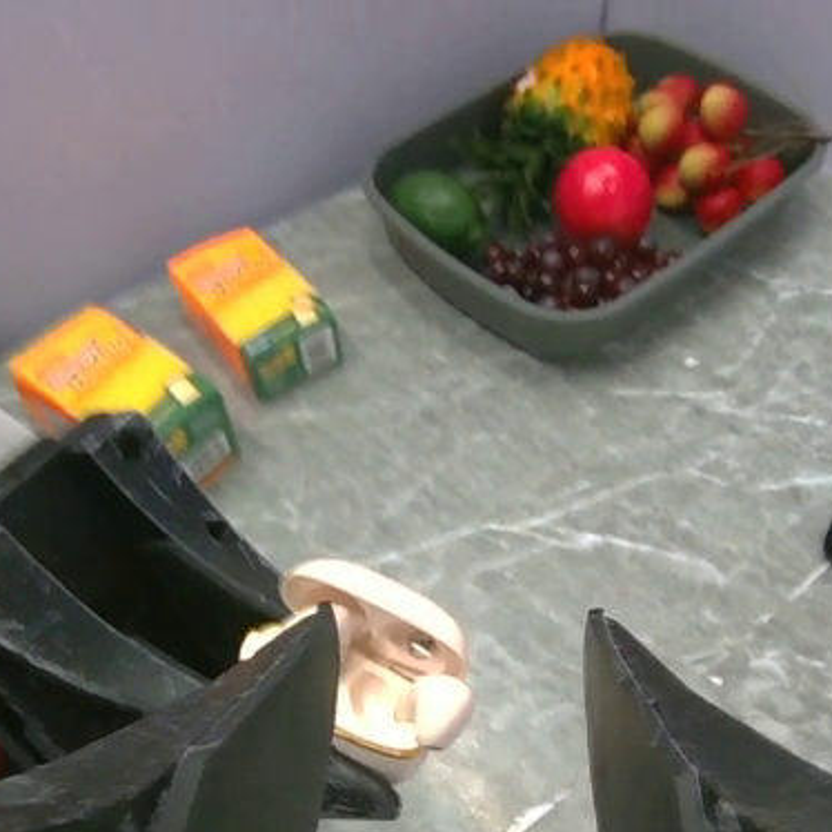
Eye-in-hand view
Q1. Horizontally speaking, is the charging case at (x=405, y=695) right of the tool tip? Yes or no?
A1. no

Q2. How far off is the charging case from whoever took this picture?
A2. ~223 millimetres

